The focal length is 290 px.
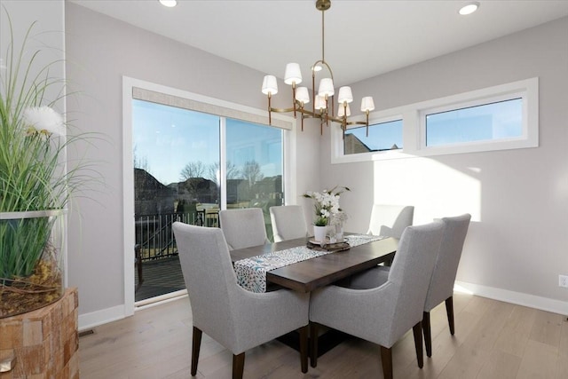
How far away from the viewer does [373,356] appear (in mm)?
2041

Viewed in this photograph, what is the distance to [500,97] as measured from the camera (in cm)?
320

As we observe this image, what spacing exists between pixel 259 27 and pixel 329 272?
247cm

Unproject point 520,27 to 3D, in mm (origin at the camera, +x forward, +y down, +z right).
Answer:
(2908, -1627, 2369)

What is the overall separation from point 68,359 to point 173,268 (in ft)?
7.54

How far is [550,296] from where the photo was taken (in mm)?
2811

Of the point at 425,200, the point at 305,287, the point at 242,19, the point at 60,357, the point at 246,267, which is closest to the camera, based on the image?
the point at 60,357

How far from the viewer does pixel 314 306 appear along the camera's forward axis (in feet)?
6.20

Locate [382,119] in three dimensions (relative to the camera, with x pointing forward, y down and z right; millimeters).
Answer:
(4141, -1000, 1399)

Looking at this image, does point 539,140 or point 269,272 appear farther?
point 539,140

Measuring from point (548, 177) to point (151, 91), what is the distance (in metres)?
4.02

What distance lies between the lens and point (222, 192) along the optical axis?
3.63 meters

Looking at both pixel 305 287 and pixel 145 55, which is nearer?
pixel 305 287

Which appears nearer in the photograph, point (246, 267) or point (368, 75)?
point (246, 267)

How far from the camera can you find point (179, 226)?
1.66 meters

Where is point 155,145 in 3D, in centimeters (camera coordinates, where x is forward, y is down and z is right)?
(309, -47, -137)

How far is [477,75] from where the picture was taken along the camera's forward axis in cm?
326

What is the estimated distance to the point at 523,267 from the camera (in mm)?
2969

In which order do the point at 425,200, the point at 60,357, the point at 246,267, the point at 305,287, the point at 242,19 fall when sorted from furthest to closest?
the point at 425,200, the point at 242,19, the point at 246,267, the point at 305,287, the point at 60,357

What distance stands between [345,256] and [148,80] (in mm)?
2555

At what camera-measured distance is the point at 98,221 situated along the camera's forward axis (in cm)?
263

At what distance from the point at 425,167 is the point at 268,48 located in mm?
2397

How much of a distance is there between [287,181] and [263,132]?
2.68 ft
